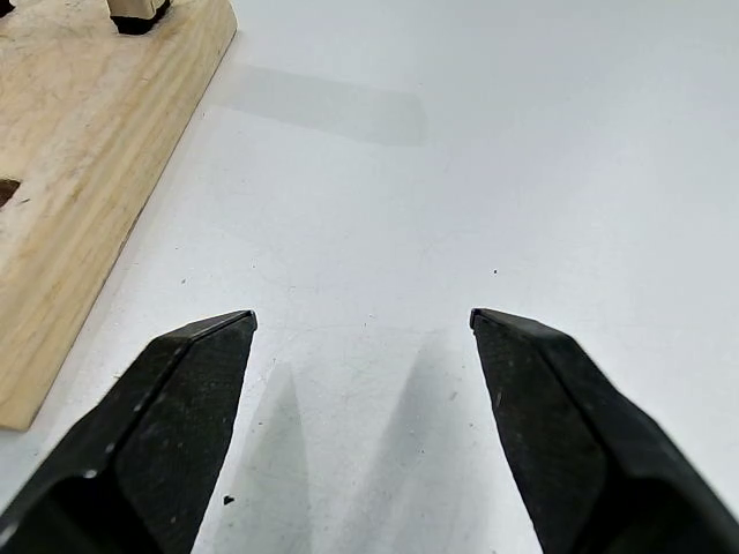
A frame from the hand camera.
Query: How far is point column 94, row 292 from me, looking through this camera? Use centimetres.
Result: ~12.8 centimetres
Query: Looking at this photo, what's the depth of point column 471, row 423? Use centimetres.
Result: ~10.9 centimetres
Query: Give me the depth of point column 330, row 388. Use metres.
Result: ~0.114 metres
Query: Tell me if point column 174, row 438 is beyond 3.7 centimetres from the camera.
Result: yes
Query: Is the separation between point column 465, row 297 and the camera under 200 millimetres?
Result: yes
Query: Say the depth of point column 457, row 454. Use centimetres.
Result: ~10.5 centimetres
